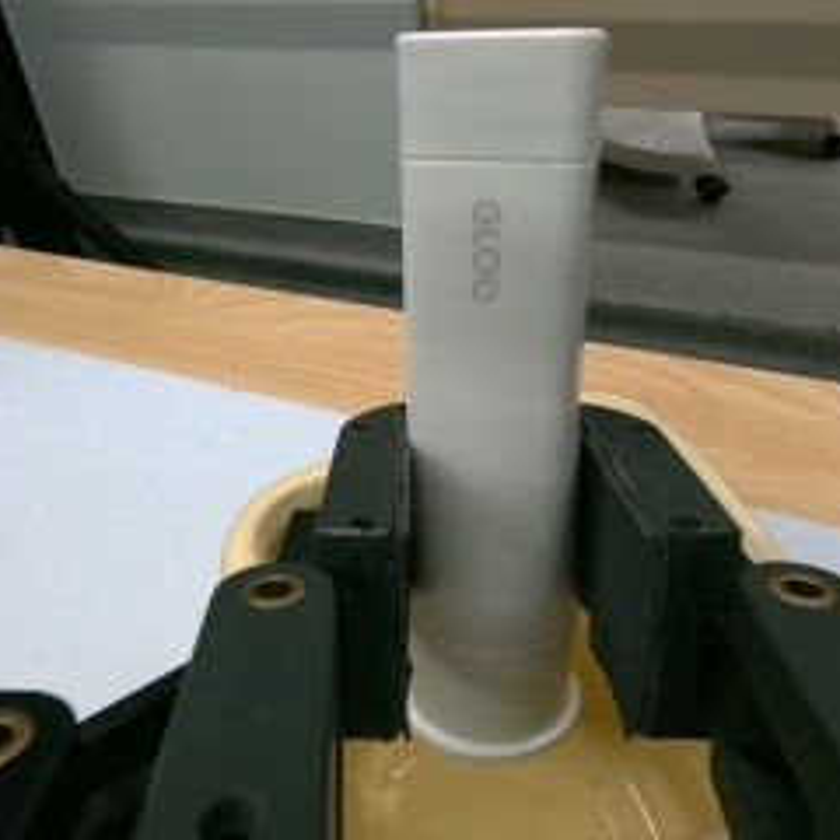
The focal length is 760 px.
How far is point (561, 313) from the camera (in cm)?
8.2
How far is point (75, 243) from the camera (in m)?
1.43
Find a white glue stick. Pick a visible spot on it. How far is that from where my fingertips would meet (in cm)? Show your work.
Where the fingertips would meet: pixel (489, 463), depth: about 11.2 cm
White glue stick: pixel (495, 351), depth: about 8.4 cm
Ahead = object depth - fingertip depth = 8.4 - 11.2 = -2.8 cm
Right of the fingertips: about -0.2 cm
Down from the fingertips: about -1.4 cm
Total distance = sqrt(ahead^2 + right^2 + down^2) = sqrt((-2.8)^2 + (-0.2)^2 + (-1.4)^2) = 3.1 cm
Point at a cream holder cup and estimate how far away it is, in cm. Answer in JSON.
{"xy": [267, 516], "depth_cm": 13.0}
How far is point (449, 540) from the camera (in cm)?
9.2
